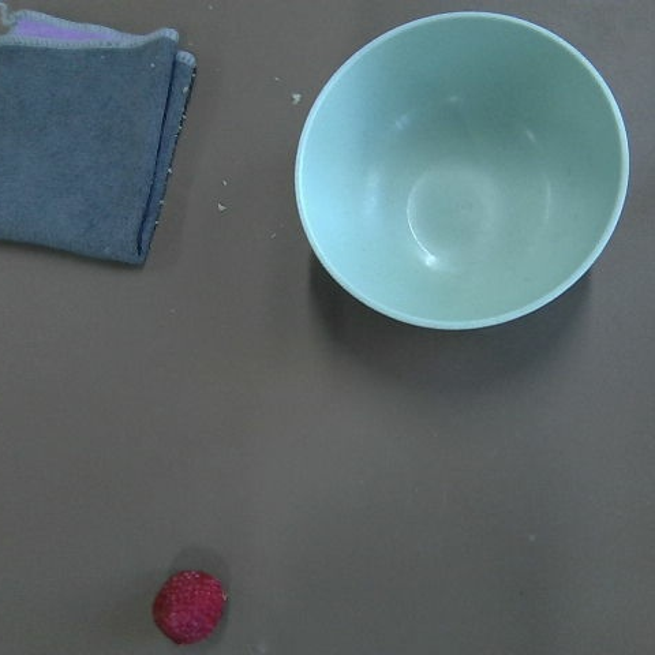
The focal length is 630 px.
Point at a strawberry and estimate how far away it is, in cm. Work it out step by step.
Pixel: (191, 599)
Opposite edges: (162, 588), (216, 624)
Size in the image = √((216 − 162)² + (624 − 588)²) = 65 px
Physical size ≈ 2.9 cm
Depth = focal length × physical size ÷ size in the image = 630 × 2.9 ÷ 65 = 28.1 cm
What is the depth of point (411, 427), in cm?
30.0
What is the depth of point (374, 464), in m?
0.301
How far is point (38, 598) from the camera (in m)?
0.318
